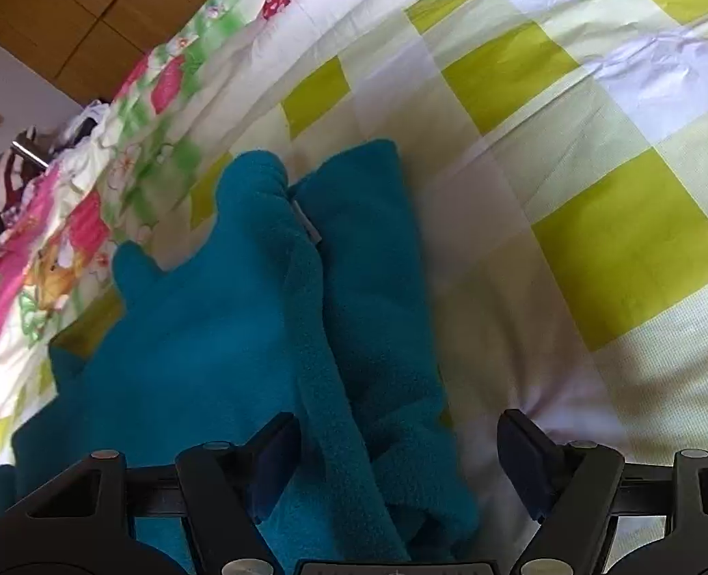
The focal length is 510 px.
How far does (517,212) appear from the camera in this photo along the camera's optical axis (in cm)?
17.9

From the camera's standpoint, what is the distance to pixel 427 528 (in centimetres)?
11.7

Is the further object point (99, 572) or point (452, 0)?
point (452, 0)

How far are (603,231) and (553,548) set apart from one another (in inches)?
4.79

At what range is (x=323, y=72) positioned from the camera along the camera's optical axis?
32.7 cm

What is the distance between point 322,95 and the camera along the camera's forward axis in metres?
0.316

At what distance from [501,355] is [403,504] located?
0.216 ft

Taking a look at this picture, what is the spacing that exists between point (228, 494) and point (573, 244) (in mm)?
134

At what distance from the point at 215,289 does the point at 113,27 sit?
2.129 metres

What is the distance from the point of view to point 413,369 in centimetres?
15.3

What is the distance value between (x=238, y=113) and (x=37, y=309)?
0.443 metres

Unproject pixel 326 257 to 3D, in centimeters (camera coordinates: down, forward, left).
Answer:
(-1.2, 20.9, 1.1)

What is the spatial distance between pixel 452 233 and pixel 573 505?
0.140 m

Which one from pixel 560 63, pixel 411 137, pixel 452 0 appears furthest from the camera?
pixel 452 0

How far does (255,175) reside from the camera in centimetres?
25.3

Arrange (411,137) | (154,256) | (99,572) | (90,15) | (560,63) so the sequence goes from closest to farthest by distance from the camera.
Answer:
(99,572), (560,63), (411,137), (154,256), (90,15)

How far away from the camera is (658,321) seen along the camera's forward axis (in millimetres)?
129

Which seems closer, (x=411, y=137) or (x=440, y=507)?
(x=440, y=507)

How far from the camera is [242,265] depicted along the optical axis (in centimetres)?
24.0

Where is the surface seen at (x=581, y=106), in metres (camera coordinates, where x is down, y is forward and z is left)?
(-0.072, 0.177, -0.088)

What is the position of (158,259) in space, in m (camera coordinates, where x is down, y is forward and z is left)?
(-0.023, 0.389, 0.157)

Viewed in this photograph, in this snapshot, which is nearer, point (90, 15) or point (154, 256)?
point (154, 256)

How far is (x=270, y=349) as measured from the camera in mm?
192
